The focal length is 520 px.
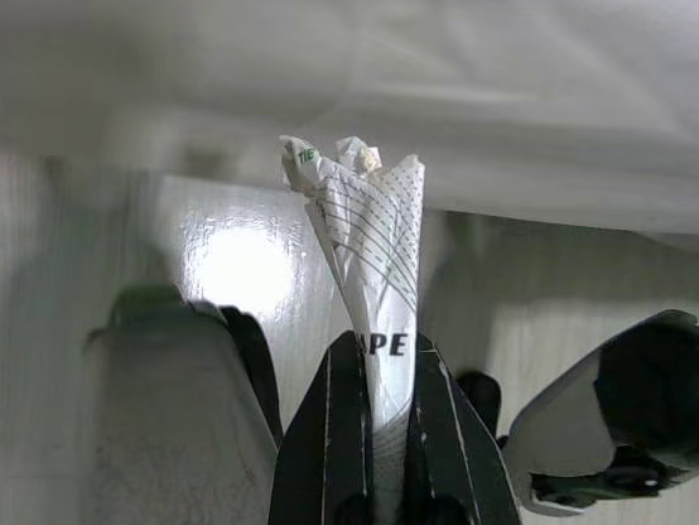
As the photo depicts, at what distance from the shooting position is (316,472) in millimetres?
69

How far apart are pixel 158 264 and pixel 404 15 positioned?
1.539 feet

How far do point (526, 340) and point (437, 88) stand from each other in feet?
1.77

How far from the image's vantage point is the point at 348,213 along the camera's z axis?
8.2cm

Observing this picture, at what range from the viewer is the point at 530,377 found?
2.185 ft

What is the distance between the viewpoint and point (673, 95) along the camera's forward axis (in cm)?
17.8

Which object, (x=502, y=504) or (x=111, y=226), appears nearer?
(x=502, y=504)

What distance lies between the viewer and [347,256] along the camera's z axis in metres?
0.08

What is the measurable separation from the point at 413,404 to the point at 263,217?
0.52 metres

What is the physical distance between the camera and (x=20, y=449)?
0.55 meters

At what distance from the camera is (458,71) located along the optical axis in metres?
0.17

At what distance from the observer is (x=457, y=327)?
25.19 inches

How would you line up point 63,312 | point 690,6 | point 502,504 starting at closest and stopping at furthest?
point 502,504, point 690,6, point 63,312

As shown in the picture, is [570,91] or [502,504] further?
[570,91]

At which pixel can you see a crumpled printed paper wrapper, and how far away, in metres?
(365, 226), 0.081 metres

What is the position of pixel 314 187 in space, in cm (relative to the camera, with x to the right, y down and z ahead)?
(-0.6, -1.2, 8.7)

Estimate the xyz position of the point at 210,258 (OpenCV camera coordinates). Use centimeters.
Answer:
(-15.5, -0.4, 57.2)

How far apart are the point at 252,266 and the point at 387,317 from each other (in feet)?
1.71
